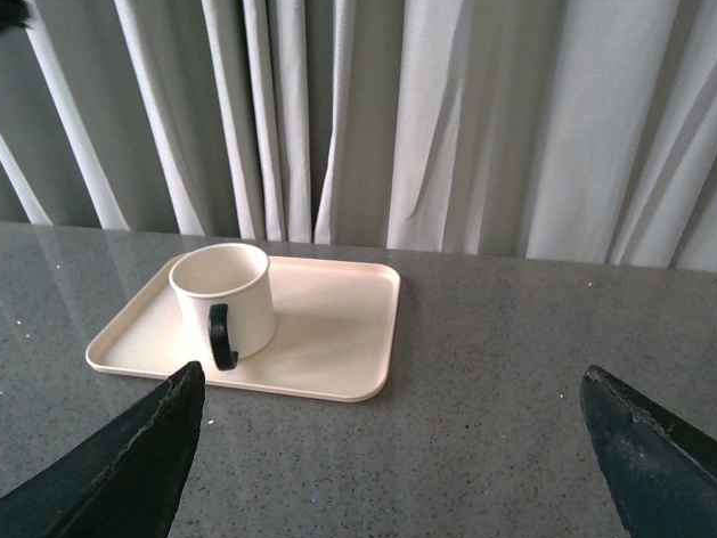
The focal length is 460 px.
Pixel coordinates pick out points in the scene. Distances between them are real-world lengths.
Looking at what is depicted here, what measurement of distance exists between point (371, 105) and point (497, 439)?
15.48 inches

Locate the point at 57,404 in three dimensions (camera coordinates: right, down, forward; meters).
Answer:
(-0.279, 0.125, 0.413)

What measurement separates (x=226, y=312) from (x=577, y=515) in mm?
317

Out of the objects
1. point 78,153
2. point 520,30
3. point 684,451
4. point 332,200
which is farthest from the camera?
point 78,153

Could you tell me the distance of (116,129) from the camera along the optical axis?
653mm

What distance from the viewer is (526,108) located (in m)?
0.526

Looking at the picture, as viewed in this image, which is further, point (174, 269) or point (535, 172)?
point (535, 172)

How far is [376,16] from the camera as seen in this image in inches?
19.09

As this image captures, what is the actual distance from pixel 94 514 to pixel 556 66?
55.5cm

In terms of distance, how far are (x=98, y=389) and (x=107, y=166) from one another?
371mm

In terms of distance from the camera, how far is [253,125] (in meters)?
0.595

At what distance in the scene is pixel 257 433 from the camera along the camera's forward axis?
38.4 centimetres

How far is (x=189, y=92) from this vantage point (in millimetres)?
604

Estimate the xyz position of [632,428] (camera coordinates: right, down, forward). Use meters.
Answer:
(0.050, 0.029, 0.083)

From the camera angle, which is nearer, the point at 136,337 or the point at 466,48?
the point at 466,48

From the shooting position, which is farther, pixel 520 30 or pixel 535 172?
pixel 535 172

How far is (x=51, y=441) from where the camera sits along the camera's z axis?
0.379 meters

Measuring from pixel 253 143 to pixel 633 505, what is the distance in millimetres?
597

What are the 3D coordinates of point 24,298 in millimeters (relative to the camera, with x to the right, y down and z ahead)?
(-421, 37, 564)

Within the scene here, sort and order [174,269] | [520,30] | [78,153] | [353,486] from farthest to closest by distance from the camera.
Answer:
[78,153], [520,30], [174,269], [353,486]

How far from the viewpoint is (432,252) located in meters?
0.644

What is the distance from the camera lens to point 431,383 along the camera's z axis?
0.429 metres

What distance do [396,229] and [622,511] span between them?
0.548m
